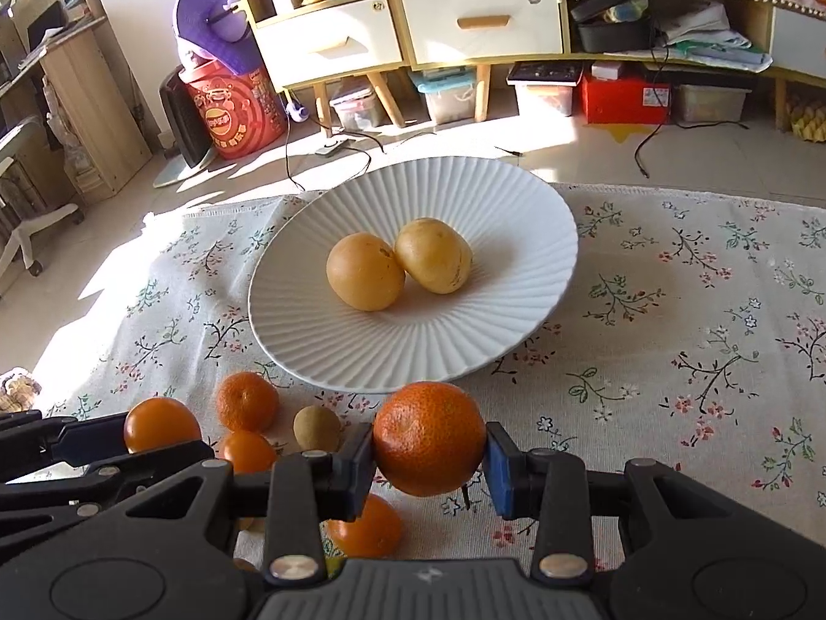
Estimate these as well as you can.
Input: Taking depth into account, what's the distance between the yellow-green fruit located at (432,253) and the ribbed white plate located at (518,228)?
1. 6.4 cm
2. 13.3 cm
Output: 1
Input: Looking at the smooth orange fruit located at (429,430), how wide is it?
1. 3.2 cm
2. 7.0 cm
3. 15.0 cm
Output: 1
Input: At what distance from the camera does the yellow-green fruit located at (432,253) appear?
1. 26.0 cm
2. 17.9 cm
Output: 1
